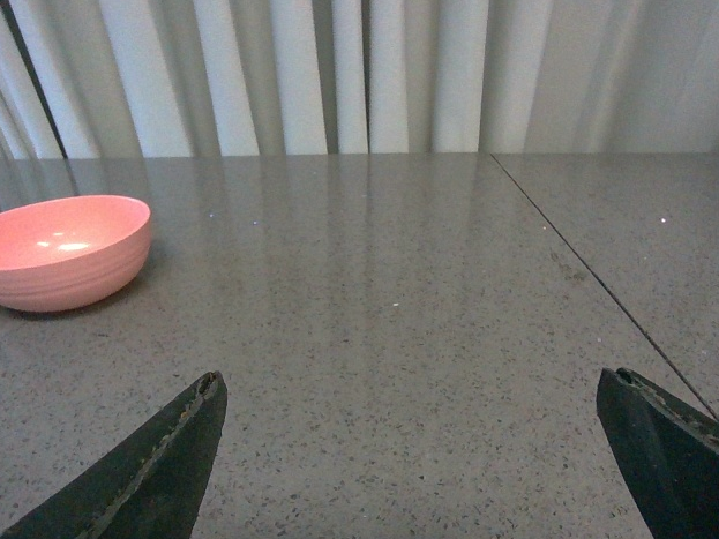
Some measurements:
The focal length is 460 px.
### I want to know how far pixel [171, 263] is from the camera. [cm] Reply in plain English.
The picture puts pixel [171, 263] at a depth of 41.2 centimetres.

### please estimate depth for pixel [510, 236]
[cm] Reply in plain English.
Judging by eye, pixel [510, 236] is 45.4 centimetres from the camera.

### Give the depth of pixel [208, 95] relative to the camera. [cm] Reply in plain English.
The estimated depth of pixel [208, 95] from the camera is 70.1 centimetres.

### Pixel [706, 237] is less than 24 centimetres from camera, true? (yes/no)
no

### Tell me how far it is between pixel [425, 426] and pixel [171, 263]. [cm] Reply in plain English.
The segment joining pixel [425, 426] and pixel [171, 263] has a length of 27.8 centimetres.

### Verify: pixel [425, 426] has smaller depth from the camera than pixel [578, 174]. (yes/no)
yes

### What's the length of the vector from pixel [578, 174] to pixel [510, 236] (cm)? Reply in plain English.
Measured point to point, pixel [578, 174] and pixel [510, 236] are 24.0 centimetres apart.

### Please tell me the depth of pixel [569, 401] as seen from the camera. [cm] Reply in plain English.
Looking through the camera, pixel [569, 401] is about 26.1 centimetres away.

